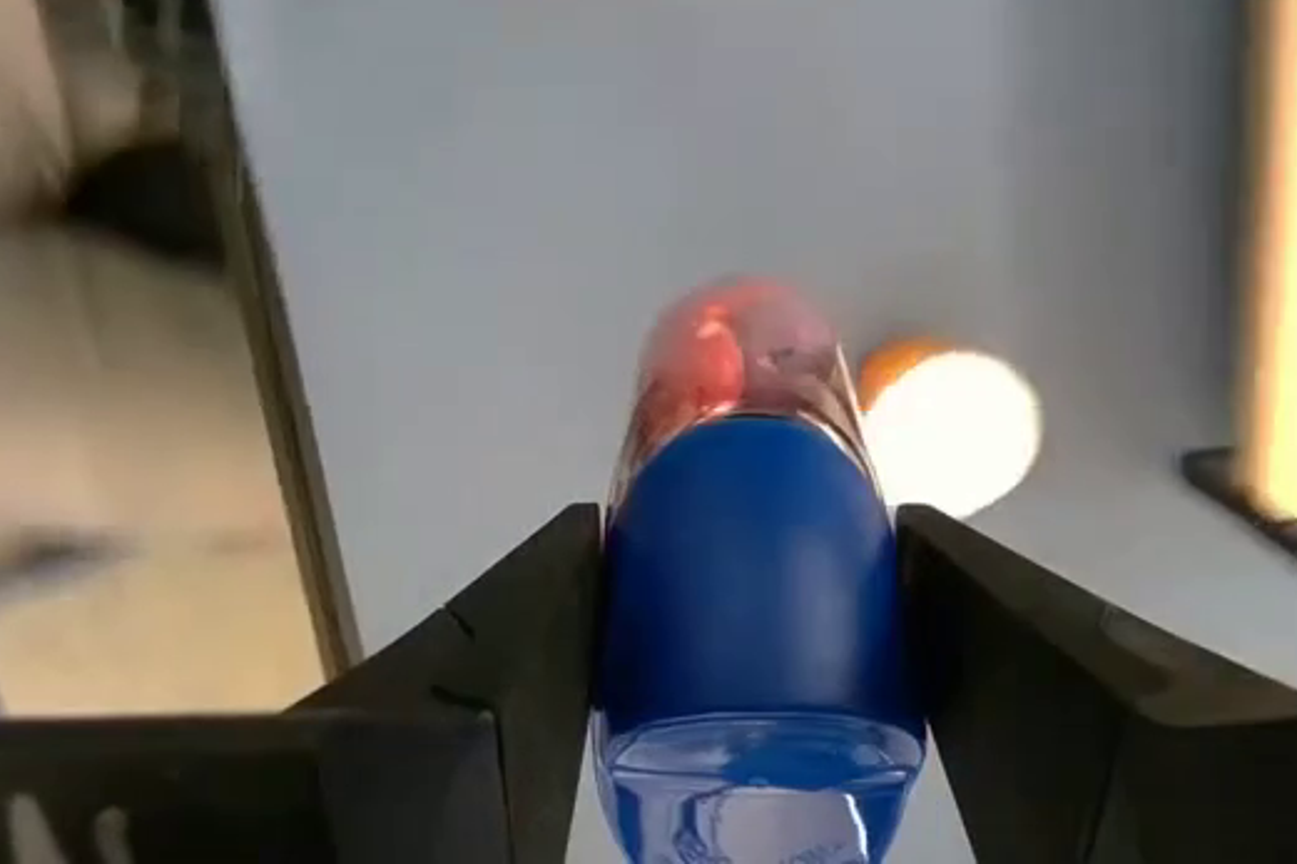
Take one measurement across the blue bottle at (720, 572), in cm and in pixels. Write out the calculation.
True span ≈ 3.2 cm
Endpoints: (611, 572), (897, 572)
Apparent span = 897 - 611 = 286 px
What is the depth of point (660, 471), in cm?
9.7
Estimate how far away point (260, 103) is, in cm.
30.3
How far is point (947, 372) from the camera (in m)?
0.226
